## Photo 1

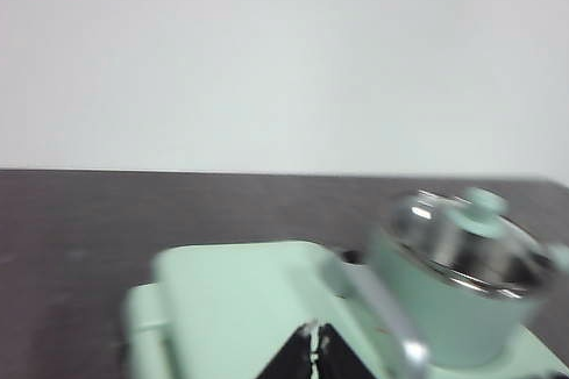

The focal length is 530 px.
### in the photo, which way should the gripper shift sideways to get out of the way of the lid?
Left

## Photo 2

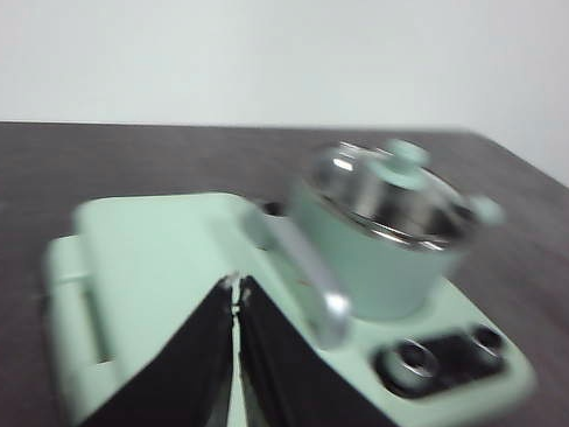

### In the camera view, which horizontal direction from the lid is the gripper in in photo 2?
Left

